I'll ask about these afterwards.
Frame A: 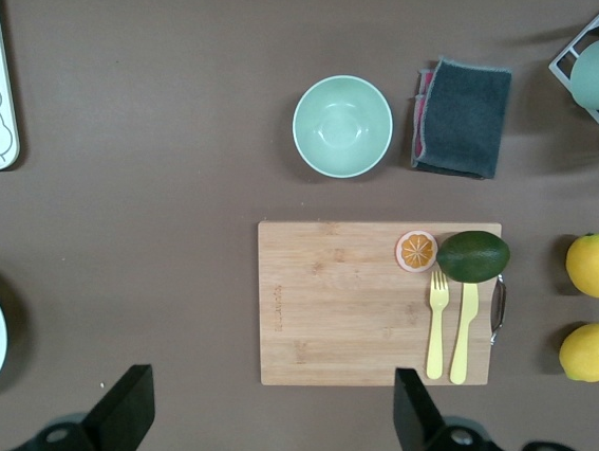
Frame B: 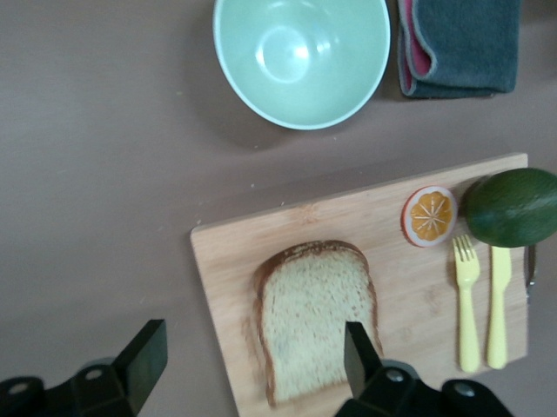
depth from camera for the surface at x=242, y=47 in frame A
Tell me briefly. Roughly 535 mm.
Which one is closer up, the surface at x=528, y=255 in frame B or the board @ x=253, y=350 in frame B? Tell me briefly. I'd say the board @ x=253, y=350 in frame B.
